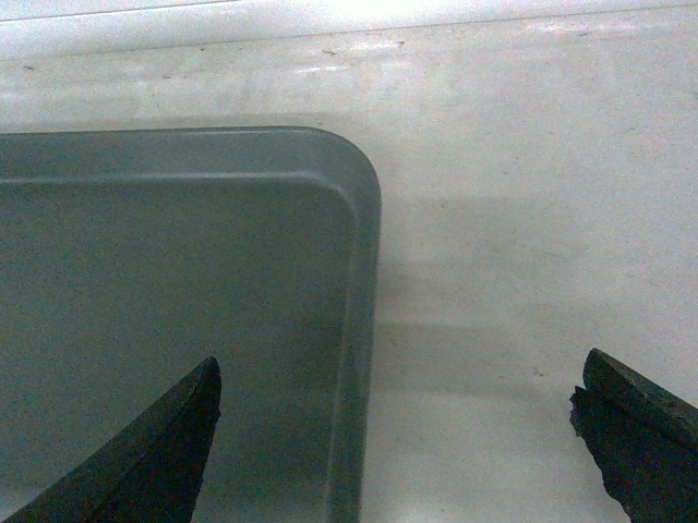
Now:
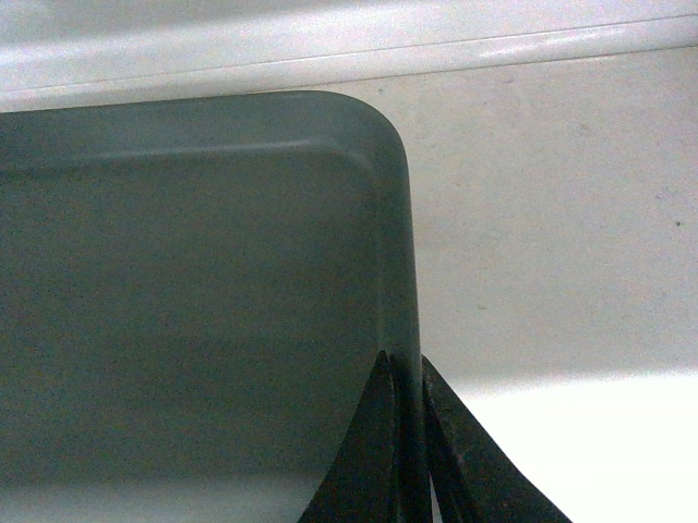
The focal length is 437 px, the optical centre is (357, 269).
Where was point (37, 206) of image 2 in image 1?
out of view
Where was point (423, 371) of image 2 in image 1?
on the gripper
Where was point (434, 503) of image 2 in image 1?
on the gripper
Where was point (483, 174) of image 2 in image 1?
[543, 160]
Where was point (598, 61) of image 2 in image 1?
out of view
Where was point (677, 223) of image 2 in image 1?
out of view
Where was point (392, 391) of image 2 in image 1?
on the gripper
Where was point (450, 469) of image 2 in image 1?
on the gripper
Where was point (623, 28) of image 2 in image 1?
out of view
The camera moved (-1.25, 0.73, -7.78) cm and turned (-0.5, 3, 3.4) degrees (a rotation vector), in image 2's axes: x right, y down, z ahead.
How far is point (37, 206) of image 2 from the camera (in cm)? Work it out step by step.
In image 1: out of view, so can't triangulate
Depth by eye ≈ 15.5 cm
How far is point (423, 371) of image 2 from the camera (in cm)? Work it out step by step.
In image 1: it moves with the camera, so can't triangulate
Depth by eye ≈ 9.1 cm
